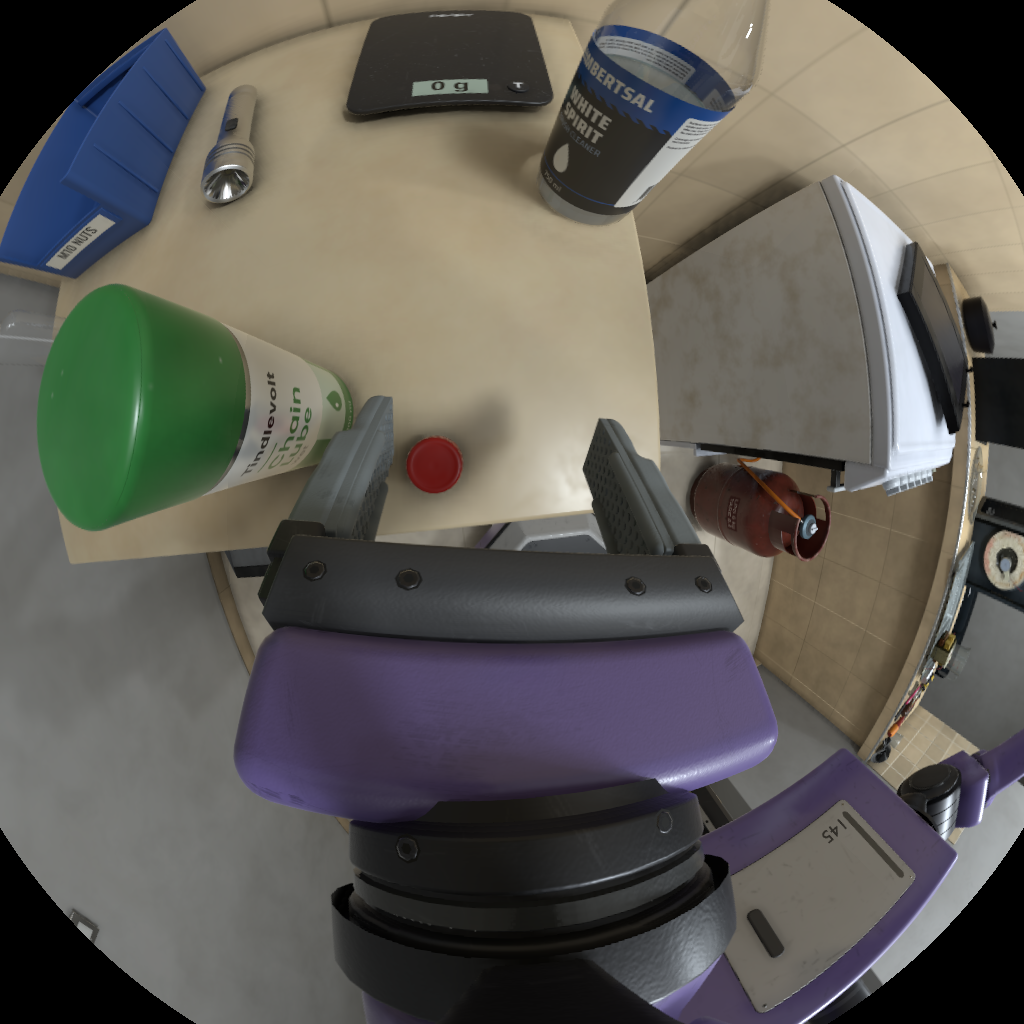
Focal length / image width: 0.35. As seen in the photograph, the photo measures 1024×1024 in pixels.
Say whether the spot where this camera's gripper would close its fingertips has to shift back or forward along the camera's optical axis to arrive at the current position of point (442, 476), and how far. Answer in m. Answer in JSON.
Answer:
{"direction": "forward", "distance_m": 0.058}

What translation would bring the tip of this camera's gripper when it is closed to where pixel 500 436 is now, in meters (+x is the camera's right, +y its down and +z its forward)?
(0.000, -0.015, 0.079)

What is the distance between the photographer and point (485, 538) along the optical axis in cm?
107.8

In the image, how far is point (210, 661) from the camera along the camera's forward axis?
2.839 ft

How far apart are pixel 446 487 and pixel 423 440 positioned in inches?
1.20

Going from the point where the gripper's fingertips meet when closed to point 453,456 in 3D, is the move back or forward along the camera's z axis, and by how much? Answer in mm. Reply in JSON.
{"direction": "forward", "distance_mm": 56}

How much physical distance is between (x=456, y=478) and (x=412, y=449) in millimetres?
31

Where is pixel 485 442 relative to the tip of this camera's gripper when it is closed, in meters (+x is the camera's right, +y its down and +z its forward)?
(-0.009, -0.011, 0.078)

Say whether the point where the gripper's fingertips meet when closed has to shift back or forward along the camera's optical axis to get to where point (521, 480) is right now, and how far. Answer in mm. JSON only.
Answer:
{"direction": "forward", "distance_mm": 87}

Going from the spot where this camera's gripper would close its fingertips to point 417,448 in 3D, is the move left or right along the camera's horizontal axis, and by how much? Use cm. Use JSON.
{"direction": "left", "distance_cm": 4.7}

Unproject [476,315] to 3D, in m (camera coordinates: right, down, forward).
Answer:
(-0.023, -0.126, 0.209)

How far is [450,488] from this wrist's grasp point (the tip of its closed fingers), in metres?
0.071

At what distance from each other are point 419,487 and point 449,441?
3.2cm

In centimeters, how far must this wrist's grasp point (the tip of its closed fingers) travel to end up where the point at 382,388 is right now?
10.7

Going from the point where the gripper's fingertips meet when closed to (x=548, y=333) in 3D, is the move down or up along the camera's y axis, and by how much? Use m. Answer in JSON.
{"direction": "up", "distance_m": 0.084}

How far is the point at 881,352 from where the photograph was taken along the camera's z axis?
321mm

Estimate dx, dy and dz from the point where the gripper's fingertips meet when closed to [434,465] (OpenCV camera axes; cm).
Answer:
(-3.7, 0.6, 5.6)

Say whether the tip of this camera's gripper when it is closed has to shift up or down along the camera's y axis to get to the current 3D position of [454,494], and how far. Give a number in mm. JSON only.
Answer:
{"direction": "down", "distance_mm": 22}

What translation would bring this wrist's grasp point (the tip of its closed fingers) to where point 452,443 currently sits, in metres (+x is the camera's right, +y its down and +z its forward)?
(-0.027, -0.007, 0.056)

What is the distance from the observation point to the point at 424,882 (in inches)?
0.99
